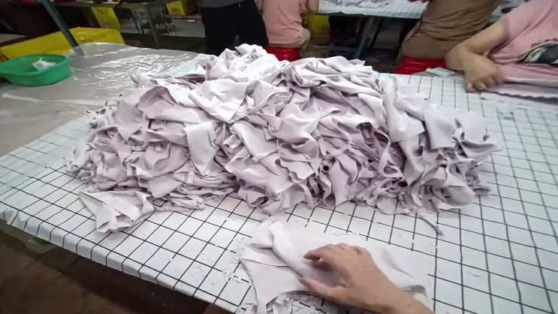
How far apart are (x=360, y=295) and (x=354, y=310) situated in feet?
0.294

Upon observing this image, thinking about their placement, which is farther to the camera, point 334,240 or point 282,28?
point 282,28

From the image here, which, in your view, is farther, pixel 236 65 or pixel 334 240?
pixel 236 65

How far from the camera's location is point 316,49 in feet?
10.038

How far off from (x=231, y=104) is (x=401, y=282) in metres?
0.521

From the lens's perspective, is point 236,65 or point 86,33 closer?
point 236,65

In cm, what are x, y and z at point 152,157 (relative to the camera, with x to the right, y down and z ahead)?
(-26.1, 0.2, 45.8)

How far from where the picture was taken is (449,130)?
1.663ft

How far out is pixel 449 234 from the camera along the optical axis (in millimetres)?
479

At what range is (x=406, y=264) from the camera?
16.09 inches

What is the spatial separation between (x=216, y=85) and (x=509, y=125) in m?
0.863

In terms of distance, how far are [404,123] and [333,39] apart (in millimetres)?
3094

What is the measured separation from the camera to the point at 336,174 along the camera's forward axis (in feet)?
1.563

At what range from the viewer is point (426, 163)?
508 millimetres

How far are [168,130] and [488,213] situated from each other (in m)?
0.693

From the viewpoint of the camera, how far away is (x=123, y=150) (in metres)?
0.481

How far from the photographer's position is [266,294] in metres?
0.326

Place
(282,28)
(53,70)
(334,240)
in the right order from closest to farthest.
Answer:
(334,240)
(53,70)
(282,28)

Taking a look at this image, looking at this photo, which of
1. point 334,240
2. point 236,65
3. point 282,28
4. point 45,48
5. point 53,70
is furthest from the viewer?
point 282,28

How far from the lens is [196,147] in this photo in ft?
1.481

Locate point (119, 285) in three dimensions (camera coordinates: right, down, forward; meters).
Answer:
(-0.730, 0.781, 0.868)

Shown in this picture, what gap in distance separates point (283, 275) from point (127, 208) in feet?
1.136

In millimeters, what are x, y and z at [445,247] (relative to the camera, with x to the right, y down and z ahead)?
(304, 226, 452)
